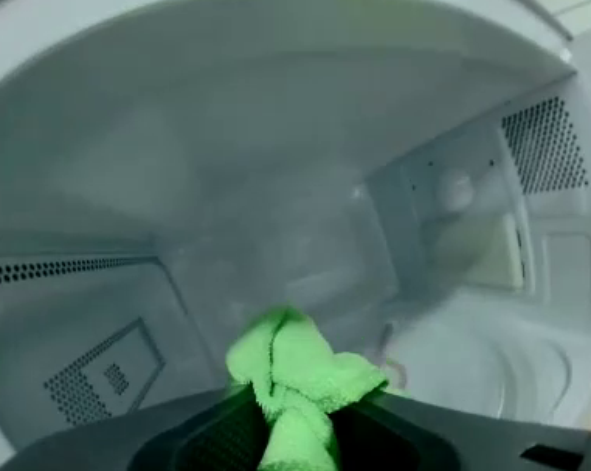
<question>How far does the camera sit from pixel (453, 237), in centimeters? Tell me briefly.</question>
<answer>Pixel (453, 237) sits about 21.6 centimetres away.</answer>
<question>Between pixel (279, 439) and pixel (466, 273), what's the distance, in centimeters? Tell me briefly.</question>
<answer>Approximately 23.4 centimetres.</answer>
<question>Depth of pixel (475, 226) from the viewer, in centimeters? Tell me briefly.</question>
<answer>That's 18.8 centimetres.</answer>
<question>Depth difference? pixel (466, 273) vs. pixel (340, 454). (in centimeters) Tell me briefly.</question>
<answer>13.4 centimetres more distance.</answer>
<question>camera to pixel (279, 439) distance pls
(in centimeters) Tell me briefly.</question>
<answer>I'd estimate 7.3 centimetres.</answer>
